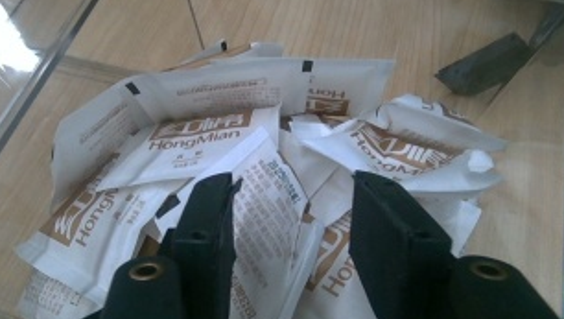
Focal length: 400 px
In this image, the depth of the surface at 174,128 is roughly 167 millimetres.
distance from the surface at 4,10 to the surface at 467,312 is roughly 329 millimetres
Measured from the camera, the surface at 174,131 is 165 millimetres away.
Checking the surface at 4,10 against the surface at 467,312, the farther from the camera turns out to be the surface at 4,10.
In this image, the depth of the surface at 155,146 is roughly 158 millimetres.
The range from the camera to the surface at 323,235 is 133 millimetres.
